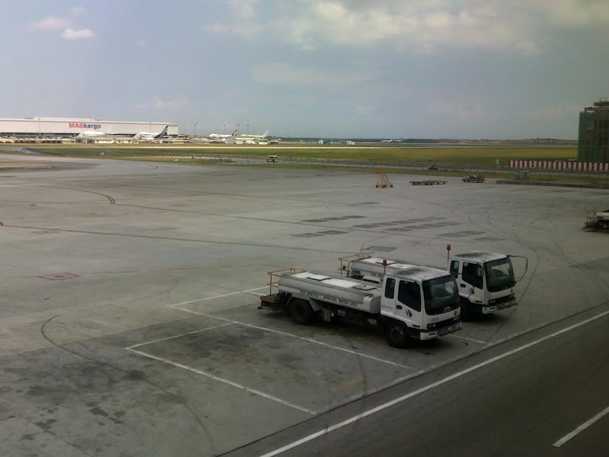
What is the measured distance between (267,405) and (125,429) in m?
3.51

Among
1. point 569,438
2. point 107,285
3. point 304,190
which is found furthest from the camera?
point 304,190

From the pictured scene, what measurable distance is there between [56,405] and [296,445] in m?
6.40

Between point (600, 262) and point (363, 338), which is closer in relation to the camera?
point (363, 338)

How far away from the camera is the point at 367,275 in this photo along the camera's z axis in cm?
2513

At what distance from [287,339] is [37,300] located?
38.4 ft

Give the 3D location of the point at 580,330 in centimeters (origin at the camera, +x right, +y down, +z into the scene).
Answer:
(994, 367, 2270)

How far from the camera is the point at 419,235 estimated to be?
146ft

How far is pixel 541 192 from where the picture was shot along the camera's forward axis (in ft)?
258

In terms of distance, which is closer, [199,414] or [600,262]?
[199,414]

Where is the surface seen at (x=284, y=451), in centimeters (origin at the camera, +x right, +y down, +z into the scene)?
(-43, 478, 1366)

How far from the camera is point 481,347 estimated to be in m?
21.2

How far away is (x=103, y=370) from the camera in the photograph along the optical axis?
18.7m

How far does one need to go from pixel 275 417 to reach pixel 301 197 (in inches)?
2184

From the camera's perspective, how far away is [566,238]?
43.9 m

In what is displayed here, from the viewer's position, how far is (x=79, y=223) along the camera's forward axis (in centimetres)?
4981

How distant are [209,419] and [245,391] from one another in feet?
6.45

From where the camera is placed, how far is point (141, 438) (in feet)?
47.1

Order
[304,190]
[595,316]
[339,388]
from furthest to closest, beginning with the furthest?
[304,190], [595,316], [339,388]

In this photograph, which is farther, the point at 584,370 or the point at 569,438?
the point at 584,370

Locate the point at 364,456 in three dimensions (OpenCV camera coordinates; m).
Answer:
(1.24, 4.73, 13.16)

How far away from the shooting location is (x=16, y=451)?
45.0 feet

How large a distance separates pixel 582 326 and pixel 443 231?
2387cm
